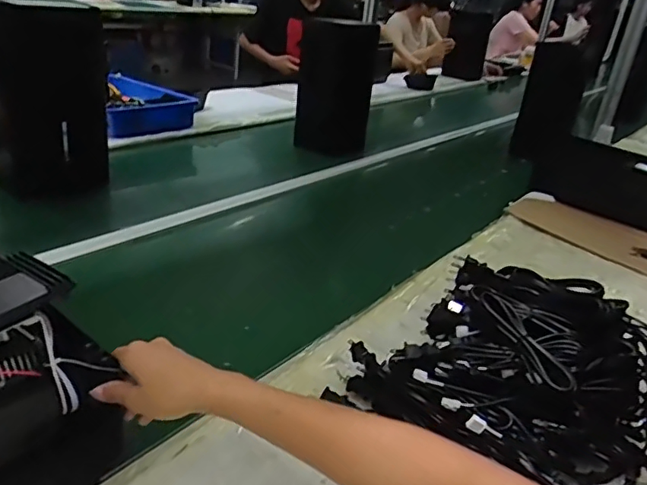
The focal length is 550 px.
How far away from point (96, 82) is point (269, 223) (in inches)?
19.48

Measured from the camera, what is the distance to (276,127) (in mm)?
1731

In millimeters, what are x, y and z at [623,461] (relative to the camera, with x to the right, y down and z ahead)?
(316, 230, 584)

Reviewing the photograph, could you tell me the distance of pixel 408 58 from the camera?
2548mm

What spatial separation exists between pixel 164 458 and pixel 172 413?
12.9 cm

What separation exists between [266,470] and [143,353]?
18.4 centimetres

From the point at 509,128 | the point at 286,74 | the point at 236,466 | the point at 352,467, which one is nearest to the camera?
the point at 352,467

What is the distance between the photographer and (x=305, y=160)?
157.9 cm

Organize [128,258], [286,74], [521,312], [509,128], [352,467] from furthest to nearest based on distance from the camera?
[286,74] > [509,128] > [128,258] > [521,312] > [352,467]

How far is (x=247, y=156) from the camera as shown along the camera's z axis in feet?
5.652

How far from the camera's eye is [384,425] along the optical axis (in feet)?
1.370

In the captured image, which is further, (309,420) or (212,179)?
(212,179)

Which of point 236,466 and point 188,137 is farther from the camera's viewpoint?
point 188,137

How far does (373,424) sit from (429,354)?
0.720 ft

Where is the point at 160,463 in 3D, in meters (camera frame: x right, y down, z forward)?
(-0.162, 0.219, 0.549)

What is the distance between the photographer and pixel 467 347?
25.19 inches

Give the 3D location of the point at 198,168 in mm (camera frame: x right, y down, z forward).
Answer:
(-356, -212, 1577)

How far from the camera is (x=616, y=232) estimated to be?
125.3 centimetres

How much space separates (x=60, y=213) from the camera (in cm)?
110.7

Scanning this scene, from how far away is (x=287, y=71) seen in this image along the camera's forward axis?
2405 millimetres

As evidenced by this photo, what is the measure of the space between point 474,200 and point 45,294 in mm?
1224

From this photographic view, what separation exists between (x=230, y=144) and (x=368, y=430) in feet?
4.487

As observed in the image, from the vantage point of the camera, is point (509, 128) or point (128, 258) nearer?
point (128, 258)
